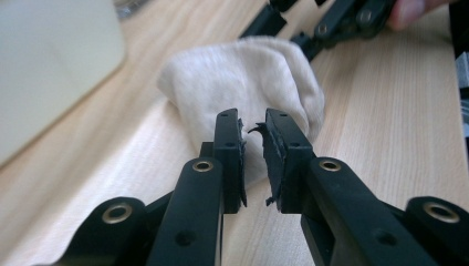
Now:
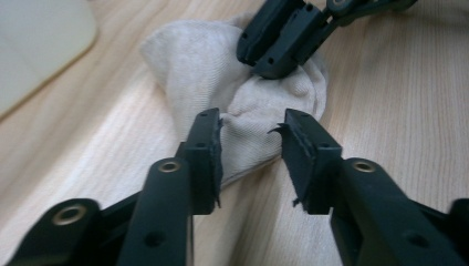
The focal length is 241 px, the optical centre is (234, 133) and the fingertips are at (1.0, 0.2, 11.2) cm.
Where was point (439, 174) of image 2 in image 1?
[415, 183]
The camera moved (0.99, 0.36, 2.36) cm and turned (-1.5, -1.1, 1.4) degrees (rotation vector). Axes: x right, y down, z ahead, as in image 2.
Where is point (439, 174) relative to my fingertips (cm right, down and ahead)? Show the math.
Match in image 1: (415, 183)
Lens distortion: small
Corrected for the turn = (415, 183) rotated by (1.5, 1.1, -1.4) degrees = (423, 173)
Disparity in x = 423 - 439 = -16 px
Pixels from centre = 423 - 234 = 189 px
Depth = (focal length · move right - pixels from centre · move ahead) / disparity = (241 · 0.99 - 189 · 2.36) / (-16) = (238.59 - 446.04) / (-16) = -207.45 / (-16) = 13.0 cm
Right of the camera = (x - centre x) · depth / focal length = (439 - 234) · 13.0 / 241 = 11.1 cm
Down from the camera = (y - centre y) · depth / focal length = (174 - 133) · 13.0 / 241 = 2.2 cm
From the fingertips = (right, down, depth) - fingertips = (11.1, 2.2, 13.0) - (1.0, 0.2, 11.2) = (10.1, 2.0, 1.8) cm
Would the fingertips close on that exact spot? no
